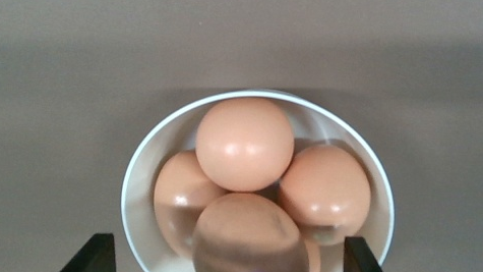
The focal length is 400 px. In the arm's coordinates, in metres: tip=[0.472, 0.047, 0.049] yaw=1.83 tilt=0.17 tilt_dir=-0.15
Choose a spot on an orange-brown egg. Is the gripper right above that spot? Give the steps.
Orange-brown egg: pixel (185, 191)
Spot straight below the gripper: (232, 244)
Gap right in the image ≈ -0.024 m
Gap up in the image ≈ 0.015 m
Image right, in the arm's axes = (cos(yaw), sin(yaw)) = (cos(1.83), sin(1.83)) = (-0.256, 0.967)
Image up, in the arm's axes = (-sin(yaw), cos(yaw)) = (-0.967, -0.256)
Move = gap right × image right + gap up × image up = -0.024 × (-0.256, 0.967) + 0.015 × (-0.967, -0.256) = (-0.008, -0.027) m
Target = tip + move = (0.472, 0.047) + (-0.008, -0.027) = (0.464, 0.020) m
Length of the move = √((-0.008)² + (-0.027)²) = 0.028 m
Lined up (within 0.02 m)? 0.028 ≥ 0.02, so no
